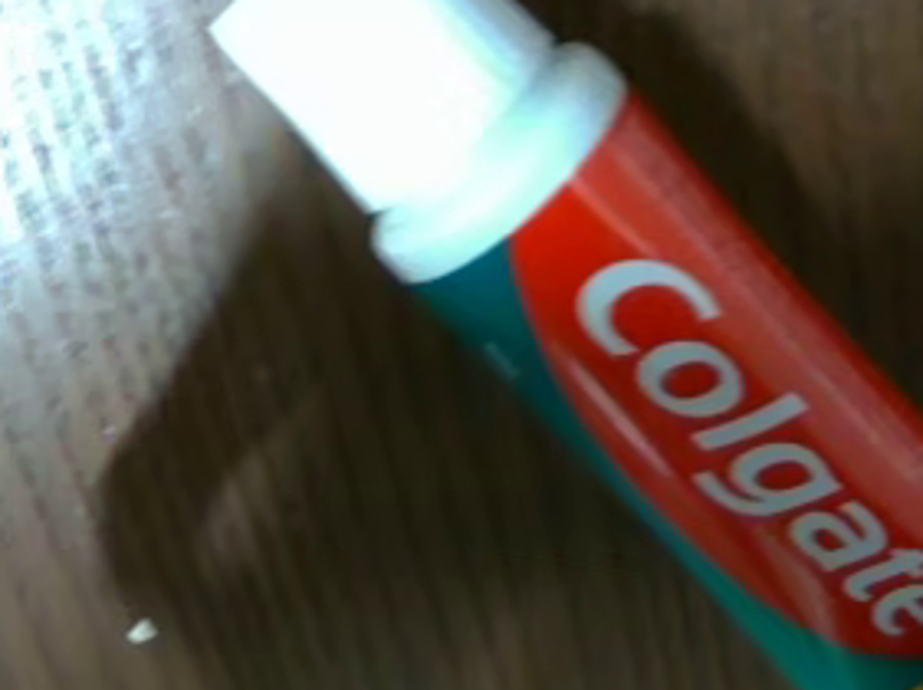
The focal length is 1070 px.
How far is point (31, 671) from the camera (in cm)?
12.1
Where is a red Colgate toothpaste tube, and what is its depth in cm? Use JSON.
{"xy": [566, 238], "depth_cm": 7.6}
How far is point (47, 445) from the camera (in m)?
0.108
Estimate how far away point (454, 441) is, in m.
0.106
